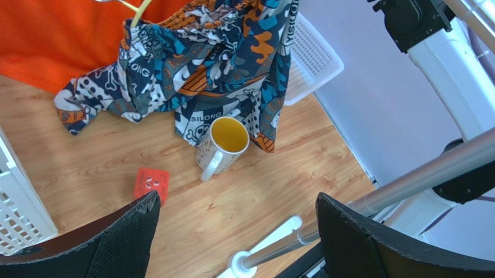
the pole near 487,147 L-R distance from jaws: 17.4 cm right
axial distance tip to the pole near 487,147: 5.3 cm
